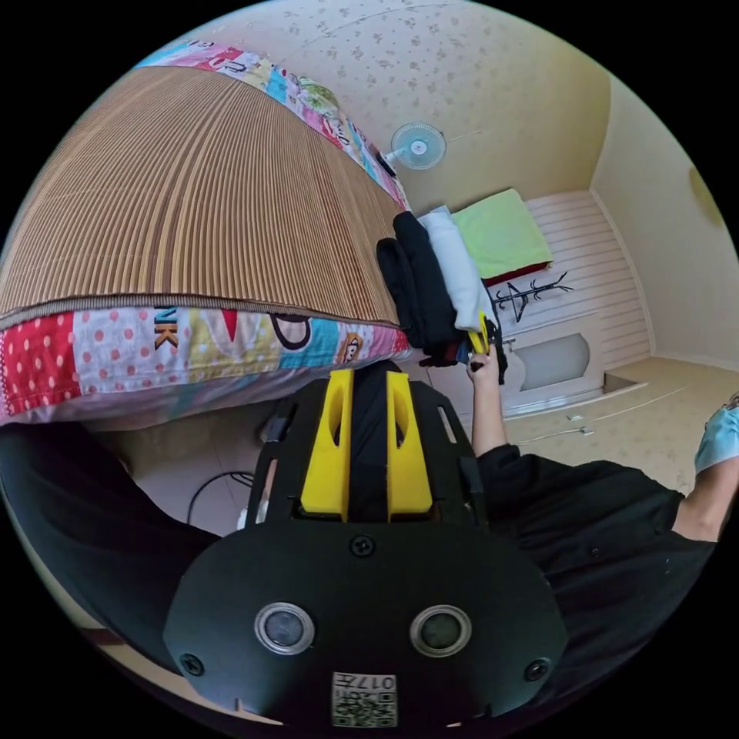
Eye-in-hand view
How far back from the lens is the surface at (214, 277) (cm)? 16.0
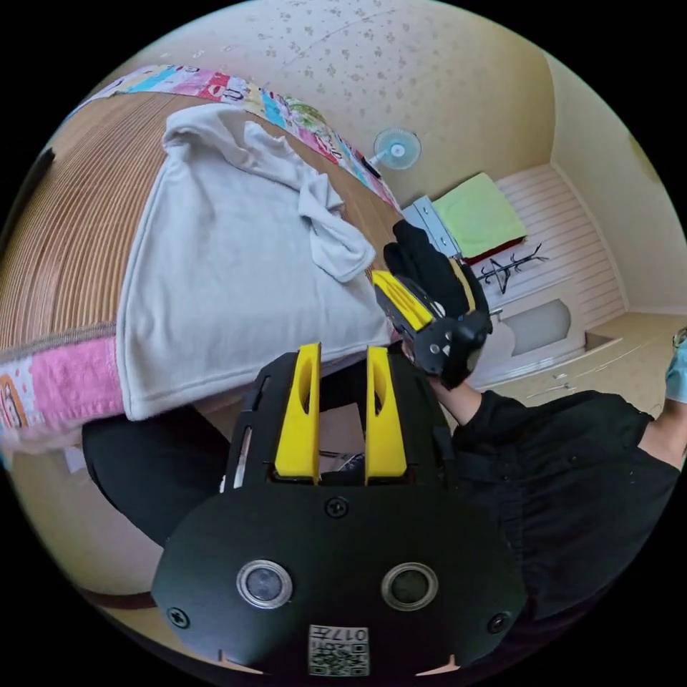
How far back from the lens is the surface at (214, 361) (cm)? 15.8
